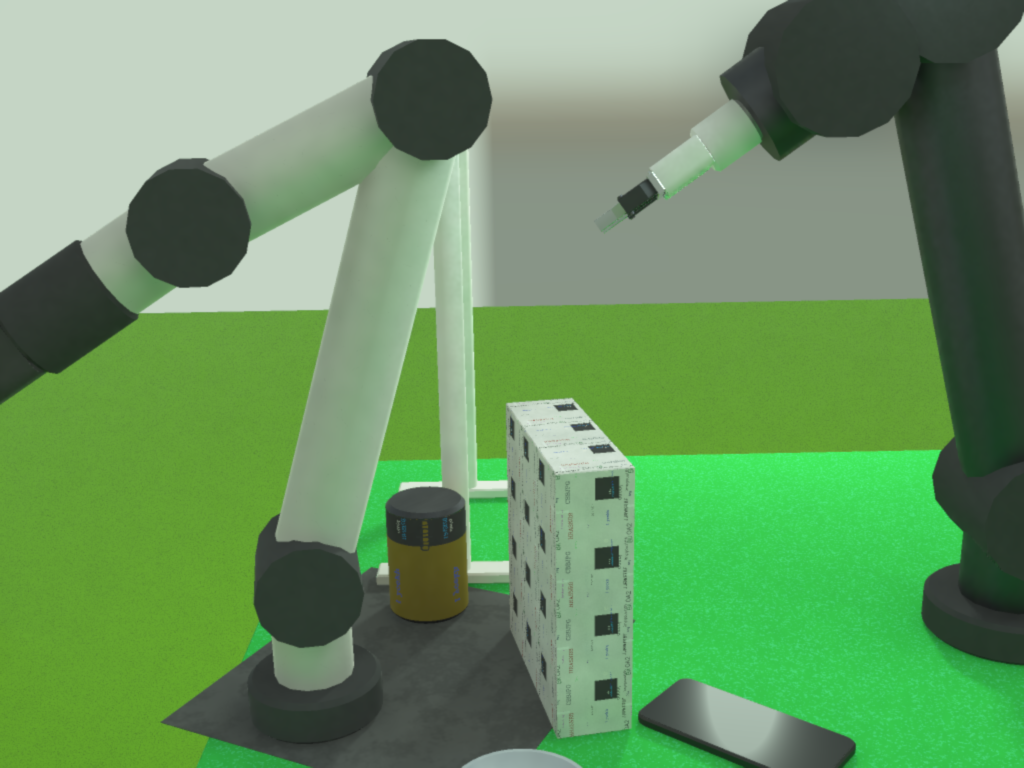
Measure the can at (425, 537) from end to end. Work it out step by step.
Physical size ≈ 12.6 cm
Endpoints: (424, 486), (429, 623)
Size in the image = √((429 - 424)² + (623 - 486)²) = 137 px
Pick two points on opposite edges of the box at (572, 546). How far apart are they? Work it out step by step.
Physical size ≈ 27.5 cm
Endpoints: (569, 398), (576, 735)
Size in the image = √((576 - 569)² + (735 - 398)²) = 337 px
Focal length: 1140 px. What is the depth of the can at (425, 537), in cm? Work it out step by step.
Depth = focal length × physical size / size in the image = 1140 × 12.6 / 137 = 104.8 cm
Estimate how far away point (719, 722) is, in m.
0.877
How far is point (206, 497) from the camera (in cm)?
311.4
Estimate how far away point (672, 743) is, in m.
0.865
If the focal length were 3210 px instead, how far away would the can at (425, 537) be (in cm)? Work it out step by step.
Depth = focal length × physical size / size in the image = 3210 × 12.6 / 137 = 295.2 cm
